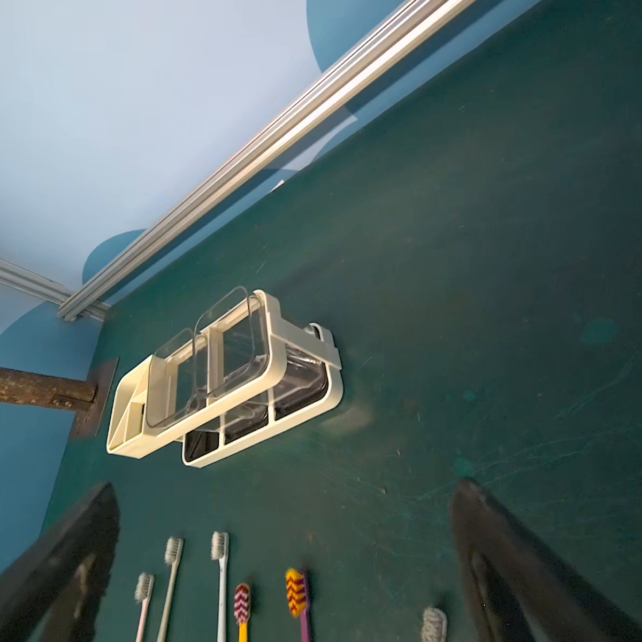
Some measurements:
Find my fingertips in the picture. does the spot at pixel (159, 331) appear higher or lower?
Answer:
Higher
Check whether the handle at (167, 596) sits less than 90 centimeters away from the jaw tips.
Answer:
Yes
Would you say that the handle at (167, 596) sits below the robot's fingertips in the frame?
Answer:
Yes
